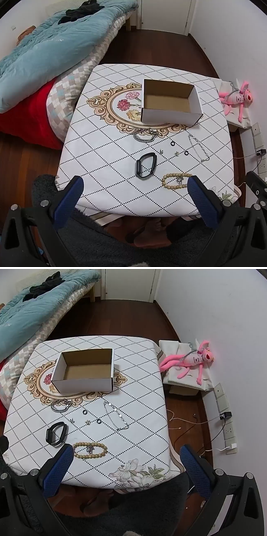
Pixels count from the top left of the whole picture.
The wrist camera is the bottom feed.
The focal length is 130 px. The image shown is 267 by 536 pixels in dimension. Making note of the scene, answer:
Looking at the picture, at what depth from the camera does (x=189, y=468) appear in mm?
86

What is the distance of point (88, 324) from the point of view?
121.1cm

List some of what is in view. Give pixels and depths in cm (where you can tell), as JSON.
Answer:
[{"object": "heavy chain bracelet", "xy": [61, 405]}, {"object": "thin chain", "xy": [116, 417]}, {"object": "open box", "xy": [84, 371], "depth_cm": 39.3}, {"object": "black band", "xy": [56, 433]}, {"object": "table", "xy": [137, 446], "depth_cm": 31.9}, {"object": "bead bracelet", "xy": [89, 450]}]

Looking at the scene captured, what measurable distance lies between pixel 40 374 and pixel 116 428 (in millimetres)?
353

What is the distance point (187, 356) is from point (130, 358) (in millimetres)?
531

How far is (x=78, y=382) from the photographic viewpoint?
31.3 cm

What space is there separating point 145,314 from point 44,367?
5.401ft

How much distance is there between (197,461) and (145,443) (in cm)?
25.6

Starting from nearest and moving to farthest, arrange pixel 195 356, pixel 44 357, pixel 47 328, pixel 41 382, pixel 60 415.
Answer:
pixel 60 415 < pixel 41 382 < pixel 44 357 < pixel 47 328 < pixel 195 356

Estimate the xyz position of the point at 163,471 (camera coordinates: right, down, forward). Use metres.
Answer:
(0.081, 0.181, 0.295)

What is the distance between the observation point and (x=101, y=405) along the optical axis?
0.354 meters

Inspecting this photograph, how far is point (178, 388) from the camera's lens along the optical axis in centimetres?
79.0

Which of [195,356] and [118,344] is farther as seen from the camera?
[195,356]

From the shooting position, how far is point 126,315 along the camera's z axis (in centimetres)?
139.0

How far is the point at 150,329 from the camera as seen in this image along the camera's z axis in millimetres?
1289

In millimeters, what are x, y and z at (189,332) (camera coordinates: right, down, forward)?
(505, -630, 939)

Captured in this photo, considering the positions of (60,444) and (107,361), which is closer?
(60,444)

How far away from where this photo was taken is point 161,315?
153.3 centimetres
